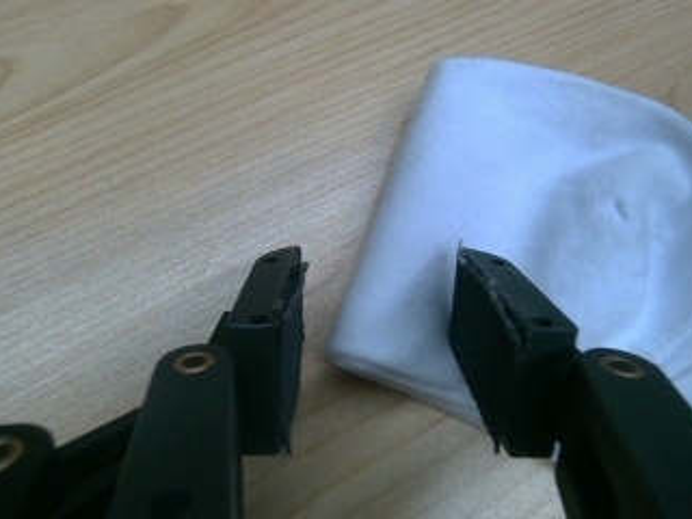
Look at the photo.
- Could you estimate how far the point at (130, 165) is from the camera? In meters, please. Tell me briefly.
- From the lens, the point at (130, 165) is about 0.118 m away.
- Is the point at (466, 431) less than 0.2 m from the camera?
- yep
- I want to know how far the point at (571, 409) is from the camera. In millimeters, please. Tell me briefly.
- The point at (571, 409) sits 67 mm from the camera.
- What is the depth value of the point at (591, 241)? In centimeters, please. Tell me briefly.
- Seen from the camera, the point at (591, 241) lies at a depth of 10.3 cm.
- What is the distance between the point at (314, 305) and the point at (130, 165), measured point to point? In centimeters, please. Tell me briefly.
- The estimated distance from the point at (130, 165) to the point at (314, 305) is 5.9 cm.
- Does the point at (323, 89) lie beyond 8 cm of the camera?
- yep
